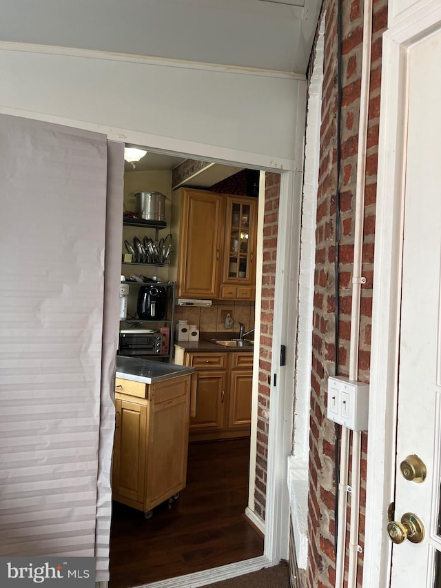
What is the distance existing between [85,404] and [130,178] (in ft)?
11.4

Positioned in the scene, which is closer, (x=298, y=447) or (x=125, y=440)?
(x=298, y=447)

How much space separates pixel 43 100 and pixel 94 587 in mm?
2095

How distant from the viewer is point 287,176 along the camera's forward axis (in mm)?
2457

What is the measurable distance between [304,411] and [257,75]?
179 centimetres

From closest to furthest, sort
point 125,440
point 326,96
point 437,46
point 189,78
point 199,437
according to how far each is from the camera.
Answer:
point 437,46 → point 326,96 → point 189,78 → point 125,440 → point 199,437

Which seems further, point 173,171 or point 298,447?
point 173,171

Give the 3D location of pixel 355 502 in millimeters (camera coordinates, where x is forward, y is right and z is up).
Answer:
(1253, 377, -584)

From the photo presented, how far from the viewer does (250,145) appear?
233 cm

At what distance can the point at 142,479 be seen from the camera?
285 cm

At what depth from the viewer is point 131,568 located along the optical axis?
2.38 m

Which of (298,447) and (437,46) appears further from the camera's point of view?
(298,447)

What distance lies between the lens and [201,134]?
2.21 meters

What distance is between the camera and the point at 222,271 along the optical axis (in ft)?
16.2

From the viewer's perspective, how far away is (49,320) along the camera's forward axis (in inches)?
74.6

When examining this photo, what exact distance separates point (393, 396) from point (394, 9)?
99 cm

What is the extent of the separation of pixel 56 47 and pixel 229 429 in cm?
379

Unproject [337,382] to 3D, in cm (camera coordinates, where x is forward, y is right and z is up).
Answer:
(131, 34, -26)

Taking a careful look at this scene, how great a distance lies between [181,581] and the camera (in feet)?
7.48

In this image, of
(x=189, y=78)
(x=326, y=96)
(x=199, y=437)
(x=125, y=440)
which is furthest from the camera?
(x=199, y=437)

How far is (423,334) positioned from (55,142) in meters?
1.62

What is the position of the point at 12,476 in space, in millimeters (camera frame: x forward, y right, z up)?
(1820, -846, -742)

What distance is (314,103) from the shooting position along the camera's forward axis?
90.6 inches
